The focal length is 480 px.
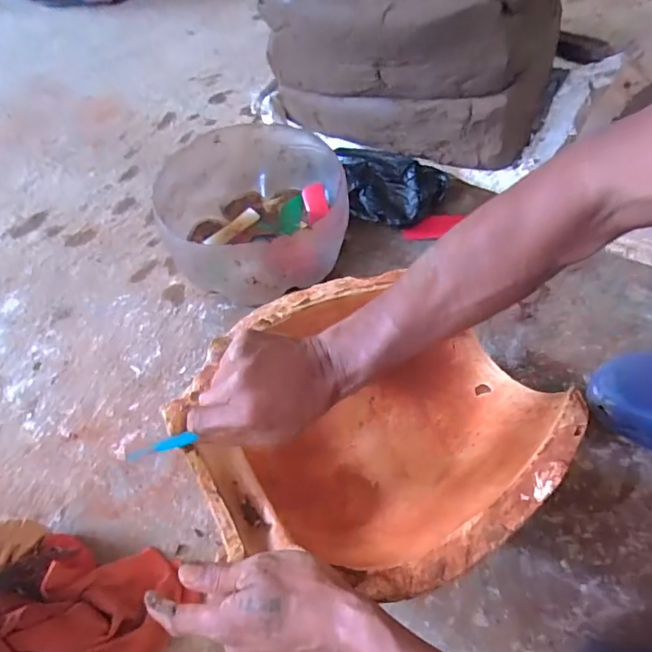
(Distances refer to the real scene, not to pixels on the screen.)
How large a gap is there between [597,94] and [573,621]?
0.87 meters

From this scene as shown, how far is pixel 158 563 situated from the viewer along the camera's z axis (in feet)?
1.56

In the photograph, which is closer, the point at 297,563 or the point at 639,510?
the point at 297,563

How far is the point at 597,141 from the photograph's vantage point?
33.5cm

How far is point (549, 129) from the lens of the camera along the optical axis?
84.7 centimetres

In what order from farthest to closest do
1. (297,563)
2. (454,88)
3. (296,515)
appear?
(454,88), (296,515), (297,563)

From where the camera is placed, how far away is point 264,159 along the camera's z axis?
742 millimetres

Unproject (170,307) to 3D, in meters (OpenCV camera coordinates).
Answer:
(-0.218, -0.021, 0.688)

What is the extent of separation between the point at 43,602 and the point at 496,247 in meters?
0.48

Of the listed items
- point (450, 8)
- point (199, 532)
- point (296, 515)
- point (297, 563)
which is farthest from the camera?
point (450, 8)

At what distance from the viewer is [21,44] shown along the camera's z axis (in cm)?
110.9

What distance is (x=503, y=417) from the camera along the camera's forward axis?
19.31 inches

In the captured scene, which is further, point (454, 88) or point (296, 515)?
point (454, 88)

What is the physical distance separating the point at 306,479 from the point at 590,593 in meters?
0.30

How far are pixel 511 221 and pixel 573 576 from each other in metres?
0.35

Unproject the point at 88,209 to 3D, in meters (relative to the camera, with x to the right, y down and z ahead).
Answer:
(-0.386, -0.185, 0.819)

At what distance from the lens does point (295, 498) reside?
466 mm

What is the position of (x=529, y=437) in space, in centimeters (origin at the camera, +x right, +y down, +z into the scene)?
(19.2, 10.6, 43.9)

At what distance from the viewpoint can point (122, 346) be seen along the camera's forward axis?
654mm

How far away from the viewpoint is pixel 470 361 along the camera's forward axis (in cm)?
55.2

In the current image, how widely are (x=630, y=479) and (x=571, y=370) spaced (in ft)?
0.46

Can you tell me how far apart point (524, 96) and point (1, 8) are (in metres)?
1.19
